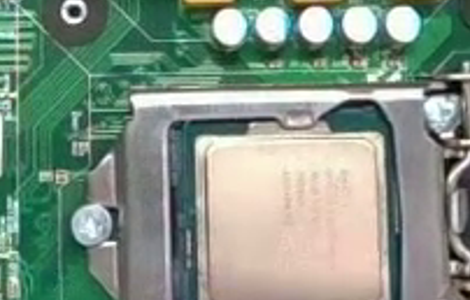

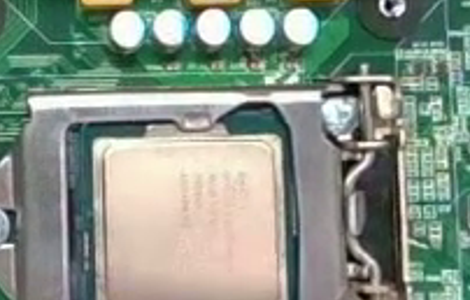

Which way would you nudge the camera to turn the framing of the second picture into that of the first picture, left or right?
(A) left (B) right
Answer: (A) left
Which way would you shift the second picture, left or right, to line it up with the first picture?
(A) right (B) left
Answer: (A) right
